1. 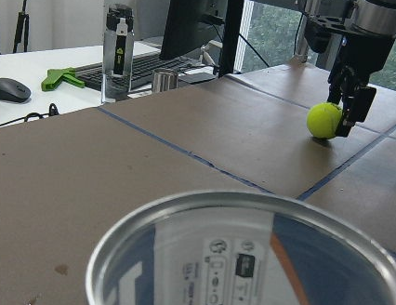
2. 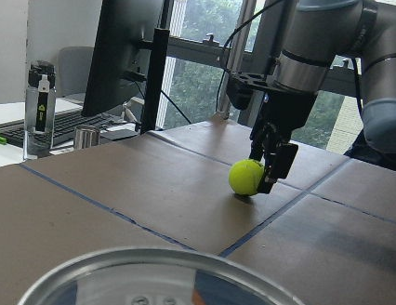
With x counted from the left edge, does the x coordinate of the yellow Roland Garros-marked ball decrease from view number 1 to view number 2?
yes

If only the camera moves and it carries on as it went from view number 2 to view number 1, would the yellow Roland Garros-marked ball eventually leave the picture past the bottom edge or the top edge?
the top edge

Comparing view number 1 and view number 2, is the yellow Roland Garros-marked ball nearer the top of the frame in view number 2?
no

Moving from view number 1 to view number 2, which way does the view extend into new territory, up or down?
up

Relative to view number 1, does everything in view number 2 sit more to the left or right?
left

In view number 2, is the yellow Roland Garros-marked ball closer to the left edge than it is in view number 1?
yes

